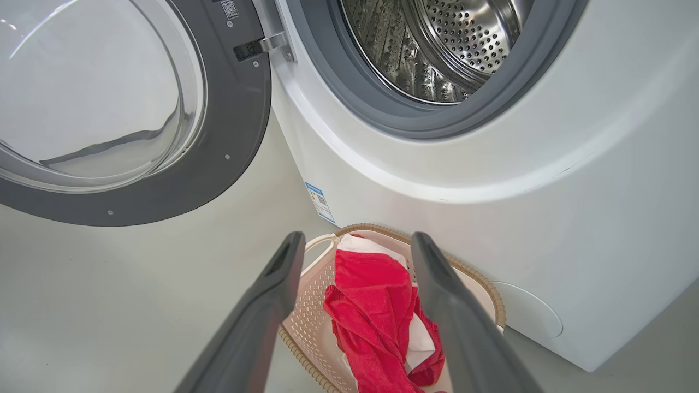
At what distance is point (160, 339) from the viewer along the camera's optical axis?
542mm

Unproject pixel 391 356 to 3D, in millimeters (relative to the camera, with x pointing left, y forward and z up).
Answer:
(-55, 334, -203)

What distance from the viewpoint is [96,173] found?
0.369 metres

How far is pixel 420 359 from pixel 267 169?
74.8 centimetres

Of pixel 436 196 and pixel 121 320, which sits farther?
pixel 121 320

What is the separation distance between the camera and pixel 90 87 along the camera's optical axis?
1.028 feet

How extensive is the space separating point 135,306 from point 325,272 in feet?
1.728

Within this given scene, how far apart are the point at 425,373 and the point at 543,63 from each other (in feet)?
1.252

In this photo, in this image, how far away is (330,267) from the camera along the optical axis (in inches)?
18.39

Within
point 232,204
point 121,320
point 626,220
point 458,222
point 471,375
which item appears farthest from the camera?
point 232,204

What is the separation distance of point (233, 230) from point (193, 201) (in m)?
0.308

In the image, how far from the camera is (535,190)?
0.240 m

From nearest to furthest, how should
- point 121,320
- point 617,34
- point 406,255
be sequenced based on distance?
1. point 617,34
2. point 406,255
3. point 121,320

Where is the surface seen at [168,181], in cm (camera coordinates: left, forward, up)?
(29.3, 42.8, 2.4)

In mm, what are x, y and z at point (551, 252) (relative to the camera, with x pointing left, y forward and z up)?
(-207, 265, -58)

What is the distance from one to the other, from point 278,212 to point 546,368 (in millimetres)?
668

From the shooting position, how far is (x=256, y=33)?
1.222ft

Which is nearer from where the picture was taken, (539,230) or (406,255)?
(539,230)

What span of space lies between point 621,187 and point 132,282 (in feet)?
3.170

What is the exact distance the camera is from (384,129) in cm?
36.5

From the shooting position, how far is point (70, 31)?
0.277 m

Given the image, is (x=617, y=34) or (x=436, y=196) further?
(x=436, y=196)

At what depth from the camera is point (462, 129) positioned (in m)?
0.277
